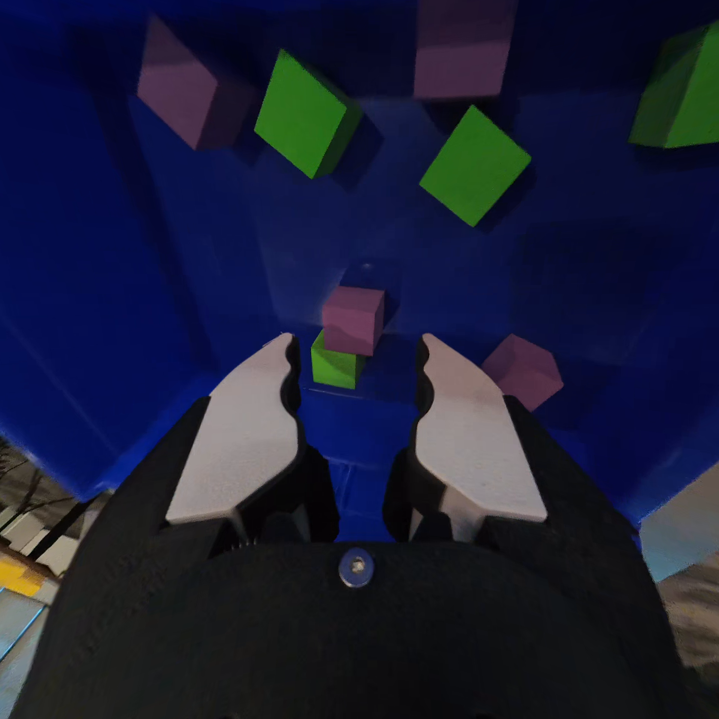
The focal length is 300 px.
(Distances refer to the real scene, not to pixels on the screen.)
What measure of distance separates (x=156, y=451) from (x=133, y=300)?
5.45 inches

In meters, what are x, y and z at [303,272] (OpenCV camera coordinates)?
(-0.030, -0.047, 0.164)

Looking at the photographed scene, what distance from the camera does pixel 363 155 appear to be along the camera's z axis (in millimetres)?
124

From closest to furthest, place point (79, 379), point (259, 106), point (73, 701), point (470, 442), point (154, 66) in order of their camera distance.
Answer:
1. point (73, 701)
2. point (470, 442)
3. point (154, 66)
4. point (259, 106)
5. point (79, 379)

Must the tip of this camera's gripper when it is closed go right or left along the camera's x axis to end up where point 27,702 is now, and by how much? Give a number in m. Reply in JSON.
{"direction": "left", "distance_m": 0.043}

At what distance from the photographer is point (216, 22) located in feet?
0.360

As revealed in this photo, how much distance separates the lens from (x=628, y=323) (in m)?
0.140

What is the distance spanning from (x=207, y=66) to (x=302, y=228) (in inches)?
2.49

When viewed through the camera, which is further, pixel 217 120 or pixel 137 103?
pixel 137 103

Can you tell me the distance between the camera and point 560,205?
118mm

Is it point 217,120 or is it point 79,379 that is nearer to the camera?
point 217,120

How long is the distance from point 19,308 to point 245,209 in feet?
0.344

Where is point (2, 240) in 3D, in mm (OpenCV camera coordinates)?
(-142, -47, 119)

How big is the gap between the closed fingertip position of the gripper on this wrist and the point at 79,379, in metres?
0.145

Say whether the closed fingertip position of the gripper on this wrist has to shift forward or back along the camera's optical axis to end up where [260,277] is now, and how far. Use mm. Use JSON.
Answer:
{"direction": "forward", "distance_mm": 28}

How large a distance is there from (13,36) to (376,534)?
25.1 centimetres

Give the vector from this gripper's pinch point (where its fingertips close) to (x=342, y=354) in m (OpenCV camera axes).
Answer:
(-0.008, 0.007, 0.014)

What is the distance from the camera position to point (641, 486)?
0.135 m

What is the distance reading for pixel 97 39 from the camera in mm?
122

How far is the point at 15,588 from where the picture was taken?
2.058 metres

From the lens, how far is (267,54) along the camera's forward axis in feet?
0.369

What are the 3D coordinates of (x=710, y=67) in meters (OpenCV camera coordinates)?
(0.087, -0.072, 0.074)

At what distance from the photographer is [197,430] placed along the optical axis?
80 millimetres

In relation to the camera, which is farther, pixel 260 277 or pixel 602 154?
pixel 260 277

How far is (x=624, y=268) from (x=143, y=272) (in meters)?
0.241

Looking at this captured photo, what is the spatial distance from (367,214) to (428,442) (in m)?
0.108

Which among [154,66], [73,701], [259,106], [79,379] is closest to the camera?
[73,701]
